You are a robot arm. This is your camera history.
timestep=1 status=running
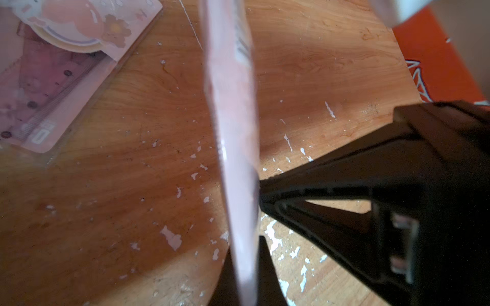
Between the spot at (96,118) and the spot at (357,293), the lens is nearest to the spot at (96,118).
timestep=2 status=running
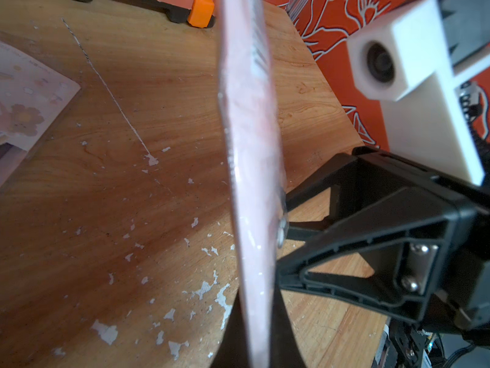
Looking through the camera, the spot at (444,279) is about 9.6 cm away.
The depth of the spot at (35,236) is 15.9 cm.
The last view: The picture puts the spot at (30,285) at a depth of 15.0 cm.
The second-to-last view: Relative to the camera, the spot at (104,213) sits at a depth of 12.2 cm.
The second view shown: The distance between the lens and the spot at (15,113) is 17.3 cm.
